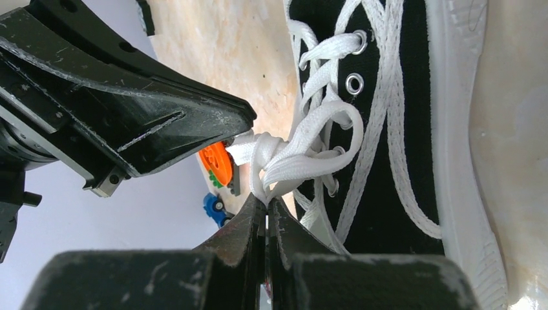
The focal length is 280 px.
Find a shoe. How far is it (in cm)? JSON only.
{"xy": [387, 54], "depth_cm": 9.6}
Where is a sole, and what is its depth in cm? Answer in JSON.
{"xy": [457, 16], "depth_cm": 9.6}
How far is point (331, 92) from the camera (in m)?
0.119
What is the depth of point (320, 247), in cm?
7.8
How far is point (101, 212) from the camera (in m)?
0.683
